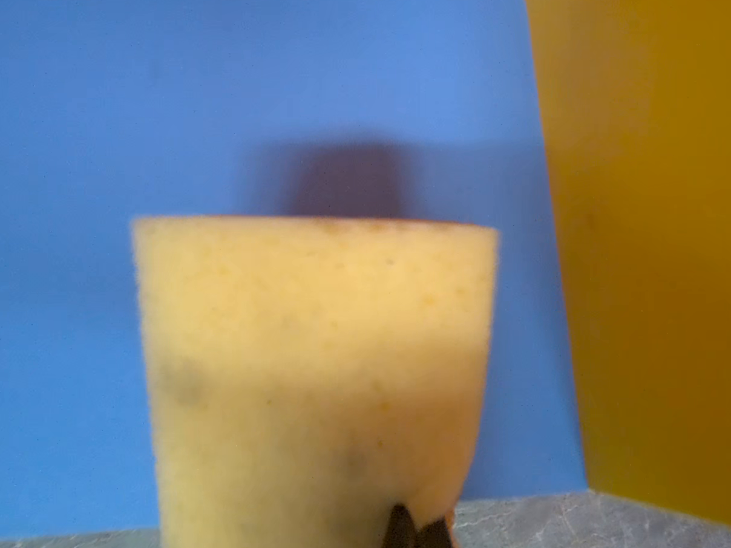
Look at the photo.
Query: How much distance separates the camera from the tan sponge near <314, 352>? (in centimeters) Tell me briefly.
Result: Looking through the camera, the tan sponge near <314, 352> is about 8.1 cm away.
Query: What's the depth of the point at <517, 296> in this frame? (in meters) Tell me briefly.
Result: The distance from the camera to the point at <517, 296> is 0.133 m.
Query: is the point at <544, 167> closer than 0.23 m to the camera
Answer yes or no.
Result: Yes.
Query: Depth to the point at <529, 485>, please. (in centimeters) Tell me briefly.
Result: The camera sees the point at <529, 485> at a depth of 11.7 cm.
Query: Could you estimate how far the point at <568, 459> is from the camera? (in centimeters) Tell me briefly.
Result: The estimated depth of the point at <568, 459> from the camera is 12.0 cm.
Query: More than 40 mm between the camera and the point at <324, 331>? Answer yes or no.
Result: Yes.
